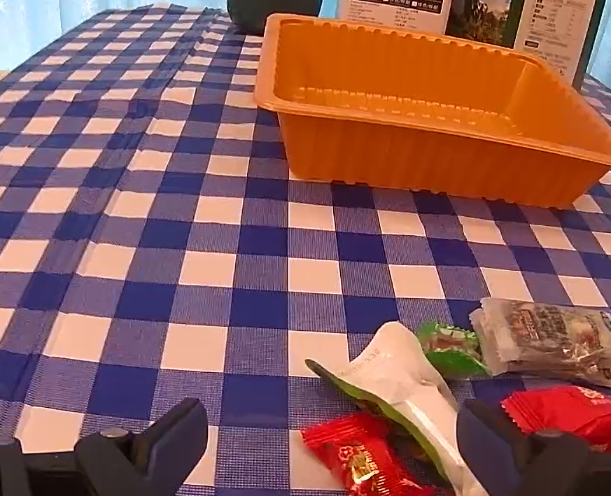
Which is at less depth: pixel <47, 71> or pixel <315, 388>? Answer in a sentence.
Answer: Between pixel <47, 71> and pixel <315, 388>, the one more in the foreground is pixel <315, 388>.
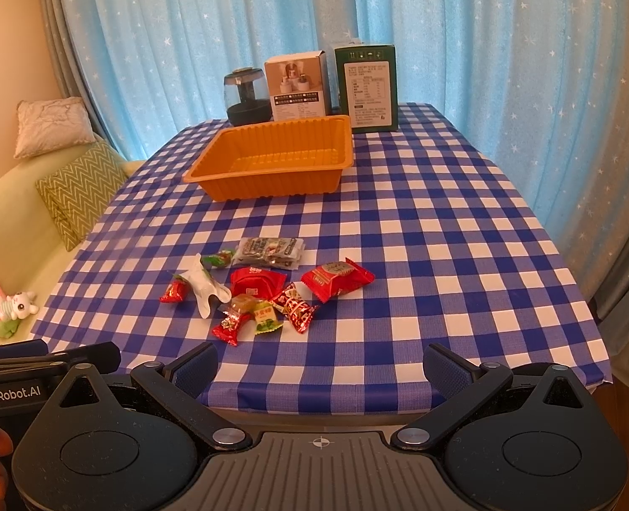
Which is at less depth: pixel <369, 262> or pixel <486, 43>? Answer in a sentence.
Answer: Between pixel <369, 262> and pixel <486, 43>, the one more in the foreground is pixel <369, 262>.
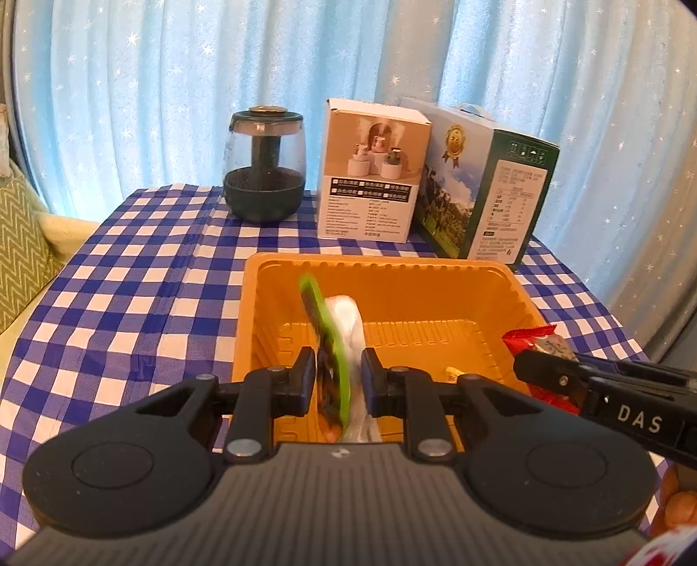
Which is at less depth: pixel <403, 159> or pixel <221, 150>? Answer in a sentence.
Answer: Between pixel <403, 159> and pixel <221, 150>, the one more in the foreground is pixel <403, 159>.
